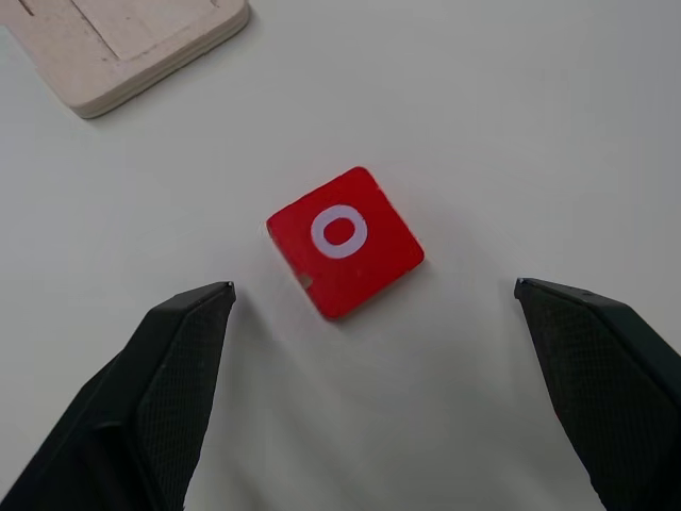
Q: How far into the scene is pixel x=562, y=333, counting from the camera? Tell me briefly.
A: Depth: 3.3 in.
Q: Okay, pixel x=182, y=301 versus pixel x=212, y=78: which one's closer to the camera? Answer in a sentence.
A: Pixel x=182, y=301 is the nearer one.
Q: How far does the camera sit from the wooden tray at x=129, y=44? Tell me briefly.
A: 4.8 in.
Q: please estimate depth for pixel x=317, y=390
Tell me briefly.
A: 4.2 in, roughly.
Q: If I drew a straight line from pixel x=211, y=315 to pixel x=182, y=301, how long would it be? Tell me briefly.
A: Roughly 0.3 in in a straight line.
Q: What's the z-distance of pixel x=244, y=248 from the camera? Tell me briefly.
A: Estimated at 4.5 in.
